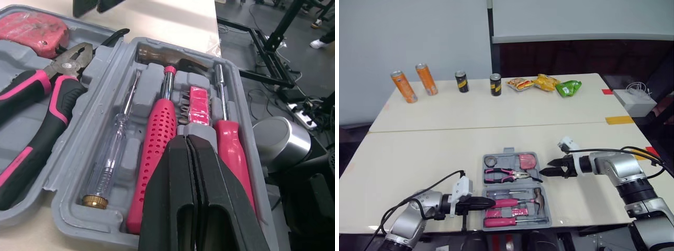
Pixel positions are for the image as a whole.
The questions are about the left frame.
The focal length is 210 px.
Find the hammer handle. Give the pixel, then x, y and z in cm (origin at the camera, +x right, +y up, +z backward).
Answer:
(156,141), at (-0.8, -1.1, -13.8)

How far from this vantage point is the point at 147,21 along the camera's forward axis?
29.3 cm

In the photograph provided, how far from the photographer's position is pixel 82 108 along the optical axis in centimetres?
13.5

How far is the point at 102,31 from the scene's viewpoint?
219mm

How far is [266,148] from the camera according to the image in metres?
0.319

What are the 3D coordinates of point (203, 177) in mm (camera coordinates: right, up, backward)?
(11, -16, -63)

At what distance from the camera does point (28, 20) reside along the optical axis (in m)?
0.183

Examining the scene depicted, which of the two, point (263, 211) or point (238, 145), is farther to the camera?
point (238, 145)

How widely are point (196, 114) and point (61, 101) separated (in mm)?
98

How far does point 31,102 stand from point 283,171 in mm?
338

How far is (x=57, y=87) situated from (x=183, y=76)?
106mm

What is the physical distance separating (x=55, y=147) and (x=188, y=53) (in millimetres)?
163

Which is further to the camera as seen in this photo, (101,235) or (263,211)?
(263,211)

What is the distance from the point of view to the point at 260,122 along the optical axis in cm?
35.6

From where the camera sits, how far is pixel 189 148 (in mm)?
79

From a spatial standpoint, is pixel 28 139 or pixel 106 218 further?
pixel 28 139

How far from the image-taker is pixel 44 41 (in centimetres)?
17.8

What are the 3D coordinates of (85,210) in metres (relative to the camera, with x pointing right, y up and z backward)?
(-0.041, -0.043, -0.101)
